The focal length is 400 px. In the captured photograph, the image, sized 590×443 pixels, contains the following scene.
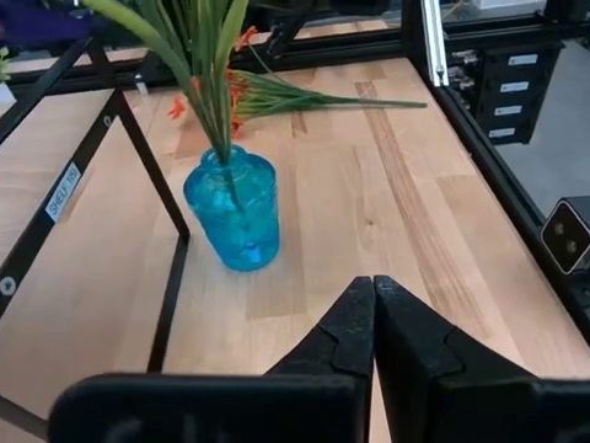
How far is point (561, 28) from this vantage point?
1.956ft

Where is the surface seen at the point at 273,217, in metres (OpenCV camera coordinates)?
(-0.017, -0.003, 0.327)

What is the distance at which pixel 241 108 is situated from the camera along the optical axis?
1.709 feet

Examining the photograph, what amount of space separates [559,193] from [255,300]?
1667 millimetres

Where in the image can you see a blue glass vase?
[234,209]

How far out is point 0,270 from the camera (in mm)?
168

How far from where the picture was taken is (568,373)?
24.8 cm

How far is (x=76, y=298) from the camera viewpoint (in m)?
0.347

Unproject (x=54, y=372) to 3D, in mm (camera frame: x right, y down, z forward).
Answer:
(-175, 110, 299)

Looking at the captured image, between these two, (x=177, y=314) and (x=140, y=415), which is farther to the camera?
(x=177, y=314)

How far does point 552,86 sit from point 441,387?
269.4 centimetres

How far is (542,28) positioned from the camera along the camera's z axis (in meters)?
0.600

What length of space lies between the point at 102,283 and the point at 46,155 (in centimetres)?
15.9

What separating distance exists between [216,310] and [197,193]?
0.094 metres

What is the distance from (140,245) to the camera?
384mm

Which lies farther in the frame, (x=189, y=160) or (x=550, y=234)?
(x=189, y=160)

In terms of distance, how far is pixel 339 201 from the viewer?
0.395m
